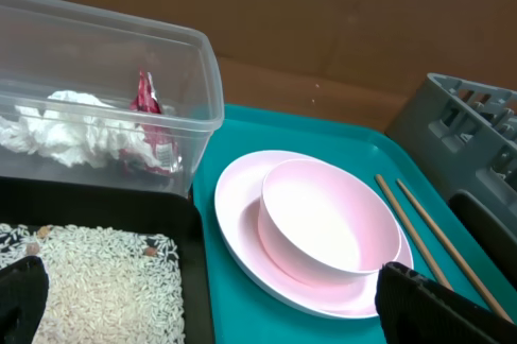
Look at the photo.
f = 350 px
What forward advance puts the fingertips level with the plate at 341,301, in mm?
Approx. 123 mm.
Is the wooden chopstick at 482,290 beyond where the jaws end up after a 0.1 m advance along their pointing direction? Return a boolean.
True
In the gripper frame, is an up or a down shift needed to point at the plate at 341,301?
Down.
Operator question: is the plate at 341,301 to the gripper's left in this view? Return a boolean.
False
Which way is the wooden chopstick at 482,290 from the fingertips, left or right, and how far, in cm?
Right 25.4 cm.
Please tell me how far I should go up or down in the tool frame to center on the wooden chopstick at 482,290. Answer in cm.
Down 18.5 cm.
